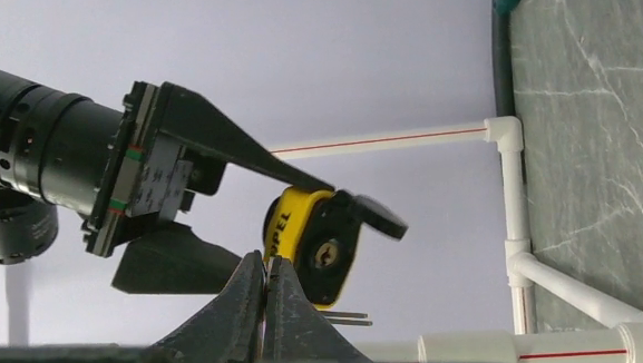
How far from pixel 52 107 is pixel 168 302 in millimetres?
595

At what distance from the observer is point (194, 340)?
79 millimetres

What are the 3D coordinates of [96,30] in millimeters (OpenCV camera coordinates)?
(-396, -265, 832)

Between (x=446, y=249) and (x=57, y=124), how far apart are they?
619mm

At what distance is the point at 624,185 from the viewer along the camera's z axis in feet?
1.387

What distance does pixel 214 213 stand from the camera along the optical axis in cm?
77.7

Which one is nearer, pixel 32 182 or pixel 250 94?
pixel 32 182

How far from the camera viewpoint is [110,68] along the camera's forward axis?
82.7 cm

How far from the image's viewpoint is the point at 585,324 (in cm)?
51.8

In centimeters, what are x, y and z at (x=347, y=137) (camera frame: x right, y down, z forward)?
(3.7, -6.4, 72.4)

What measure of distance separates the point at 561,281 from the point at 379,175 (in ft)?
1.016

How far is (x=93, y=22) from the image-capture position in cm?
83.3

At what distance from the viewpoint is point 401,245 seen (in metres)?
0.749

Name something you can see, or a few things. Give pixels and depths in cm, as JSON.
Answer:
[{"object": "yellow padlock", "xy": [312, 244], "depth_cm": 19.7}]

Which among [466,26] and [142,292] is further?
[466,26]

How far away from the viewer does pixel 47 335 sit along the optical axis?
0.780 m

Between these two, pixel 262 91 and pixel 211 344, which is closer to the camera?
pixel 211 344

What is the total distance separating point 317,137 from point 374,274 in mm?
236
